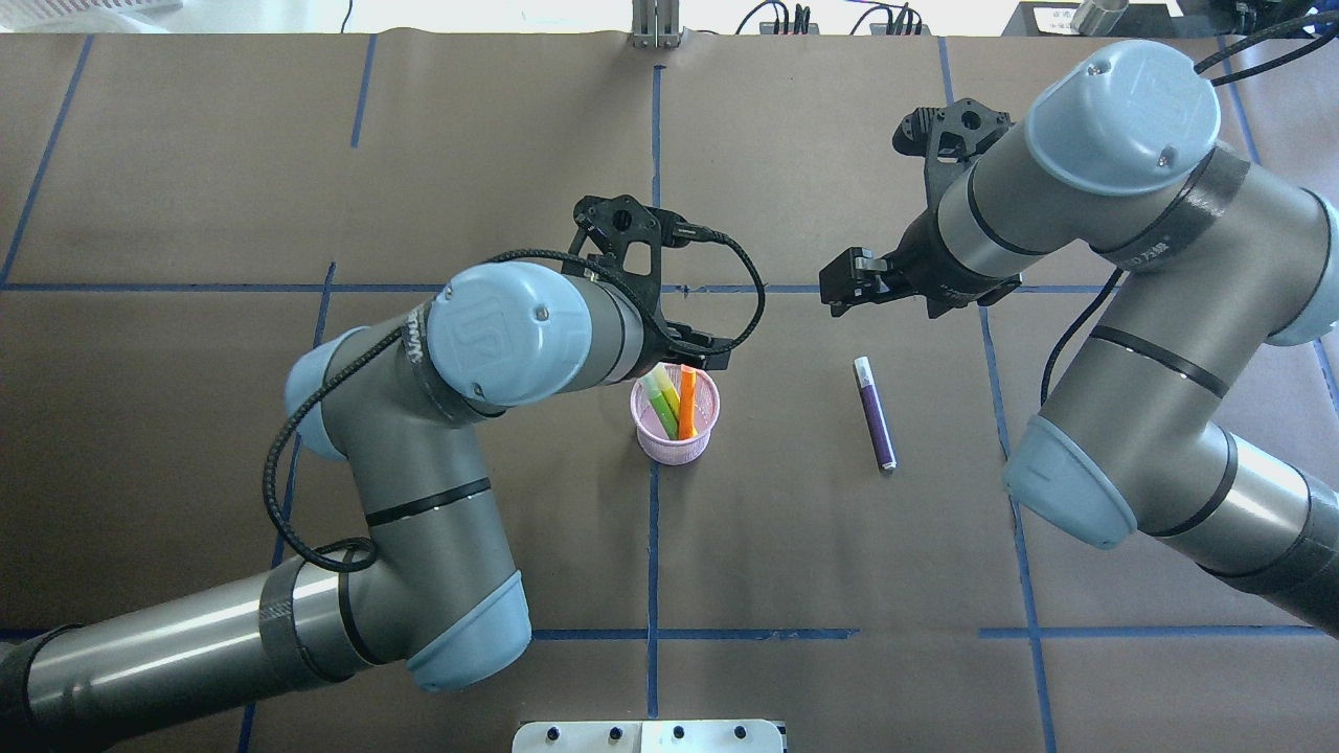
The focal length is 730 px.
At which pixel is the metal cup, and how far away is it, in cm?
(1093, 18), 107.5 cm
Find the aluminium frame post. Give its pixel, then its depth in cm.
(655, 23), 99.2 cm
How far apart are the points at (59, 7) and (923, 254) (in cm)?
138.6
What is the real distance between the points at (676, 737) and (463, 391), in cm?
48.4
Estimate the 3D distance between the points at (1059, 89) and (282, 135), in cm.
95.2
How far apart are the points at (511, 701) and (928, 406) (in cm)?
55.6
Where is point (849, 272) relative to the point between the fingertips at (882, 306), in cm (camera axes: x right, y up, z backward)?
-5.4, 1.7, 10.4
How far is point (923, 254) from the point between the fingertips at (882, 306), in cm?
15.6
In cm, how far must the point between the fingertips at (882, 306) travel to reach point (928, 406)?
23.7
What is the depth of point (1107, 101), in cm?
34.6
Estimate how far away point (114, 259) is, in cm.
90.1
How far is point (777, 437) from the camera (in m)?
0.83
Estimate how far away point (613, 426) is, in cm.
83.0
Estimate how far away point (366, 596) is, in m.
0.42
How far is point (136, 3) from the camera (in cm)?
116.9
